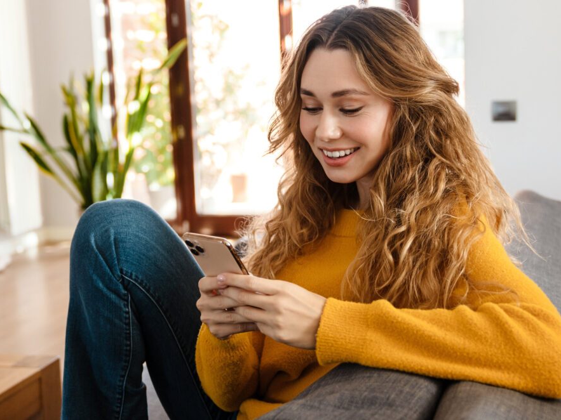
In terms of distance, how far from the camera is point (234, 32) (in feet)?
14.5

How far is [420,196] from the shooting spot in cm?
109

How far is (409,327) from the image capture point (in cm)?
87

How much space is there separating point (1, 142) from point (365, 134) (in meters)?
3.72

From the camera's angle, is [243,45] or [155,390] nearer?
[155,390]

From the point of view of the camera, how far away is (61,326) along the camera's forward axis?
291 cm

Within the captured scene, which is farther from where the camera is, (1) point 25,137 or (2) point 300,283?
(1) point 25,137

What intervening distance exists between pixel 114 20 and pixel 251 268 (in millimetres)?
3742

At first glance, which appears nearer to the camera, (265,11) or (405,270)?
(405,270)

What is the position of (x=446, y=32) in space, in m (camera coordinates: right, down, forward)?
(0.98, -1.04, 3.68)

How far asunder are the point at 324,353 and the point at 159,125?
12.8 ft

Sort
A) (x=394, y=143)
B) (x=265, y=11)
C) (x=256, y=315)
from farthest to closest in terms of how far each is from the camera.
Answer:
1. (x=265, y=11)
2. (x=394, y=143)
3. (x=256, y=315)

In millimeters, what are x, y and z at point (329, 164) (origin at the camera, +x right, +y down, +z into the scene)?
(94, -88, 1205)

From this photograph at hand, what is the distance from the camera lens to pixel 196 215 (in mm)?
4619

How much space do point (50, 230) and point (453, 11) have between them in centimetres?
326

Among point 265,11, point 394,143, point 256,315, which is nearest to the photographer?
point 256,315

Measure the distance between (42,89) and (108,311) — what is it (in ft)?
12.7

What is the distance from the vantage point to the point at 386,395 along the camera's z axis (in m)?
0.76

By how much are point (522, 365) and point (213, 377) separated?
566 millimetres

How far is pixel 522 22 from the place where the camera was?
245 centimetres

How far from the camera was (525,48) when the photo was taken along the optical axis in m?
2.46

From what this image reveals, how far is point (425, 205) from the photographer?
108 centimetres

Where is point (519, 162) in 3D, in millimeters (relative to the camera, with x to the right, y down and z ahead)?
(962, -193, 2521)
